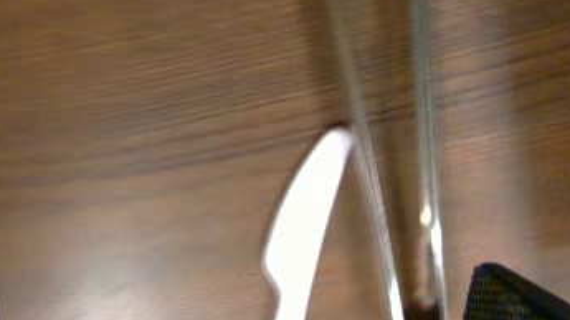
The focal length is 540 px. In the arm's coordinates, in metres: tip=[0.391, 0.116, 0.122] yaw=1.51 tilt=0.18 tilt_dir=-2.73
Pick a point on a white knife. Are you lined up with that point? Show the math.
White knife: pixel (301, 221)
Spot straight below the gripper: (258, 90)
Error right in the image ~ 0.021 m
Error up in the image ~ -0.061 m
Image right, in the arm's axes = (cos(yaw), sin(yaw)) = (cos(1.51), sin(1.51)) = (0.061, 0.998)
Image up, in the arm's axes = (-sin(yaw), cos(yaw)) = (-0.998, 0.061)
Move = error right * image right + error up * image up = 0.021 * (0.061, 0.998) + (-0.061) * (-0.998, 0.061) = (0.062, 0.017) m
Target = tip + move = (0.391, 0.116) + (0.062, 0.017) = (0.453, 0.133) m
Distance to move = sqrt(0.062**2 + 0.017**2) = 0.064 m
Lined up (within 0.02 m)? 0.064 >= 0.02, so no
